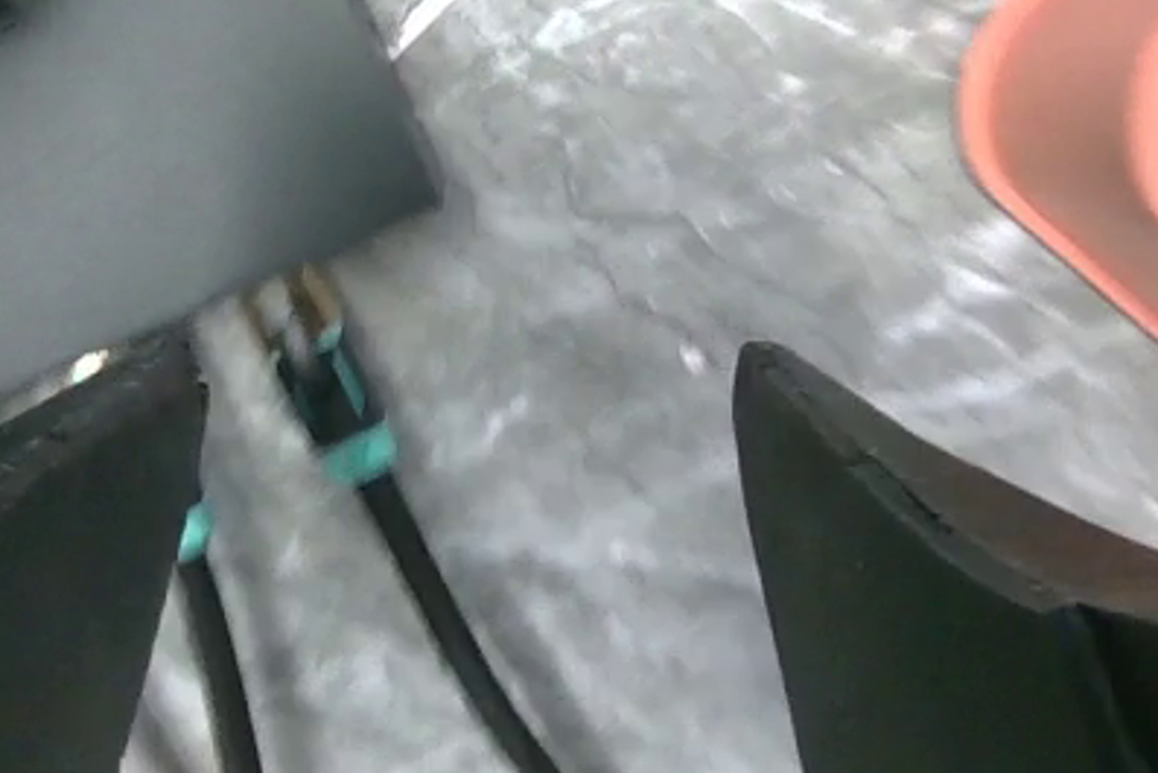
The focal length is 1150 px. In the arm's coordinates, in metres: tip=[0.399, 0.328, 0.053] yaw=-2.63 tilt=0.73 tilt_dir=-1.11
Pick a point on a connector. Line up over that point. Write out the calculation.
Connector: pixel (296, 313)
Spot straight below the gripper: (462, 311)
Error right in the picture ~ -0.025 m
Error up in the picture ~ 0.002 m
Picture right, in the arm's axes = (cos(yaw), sin(yaw)) = (cos(-2.63), sin(-2.63)) = (-0.872, -0.490)
Picture up, in the arm's axes = (-sin(yaw), cos(yaw)) = (0.490, -0.872)
Move = error right * picture right + error up * picture up = -0.025 * (-0.872, -0.490) + 0.002 * (0.490, -0.872) = (0.023, 0.011) m
Goal = tip + move = (0.399, 0.328) + (0.023, 0.011) = (0.422, 0.339) m
Length of the move = sqrt(0.023**2 + 0.011**2) = 0.025 m
Already lined up (within 0.02 m)? 0.025 >= 0.02, so no
